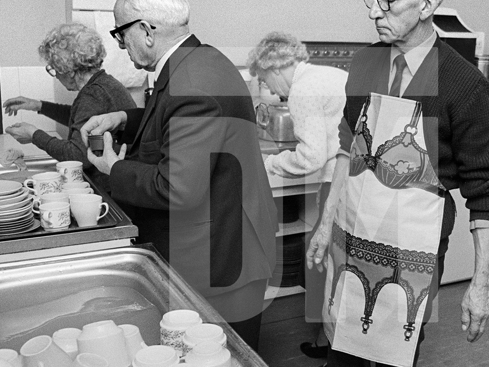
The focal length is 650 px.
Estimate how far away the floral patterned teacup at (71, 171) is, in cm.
198.6
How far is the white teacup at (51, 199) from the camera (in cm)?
174.7
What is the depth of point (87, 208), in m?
1.704
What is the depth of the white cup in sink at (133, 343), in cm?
110.7
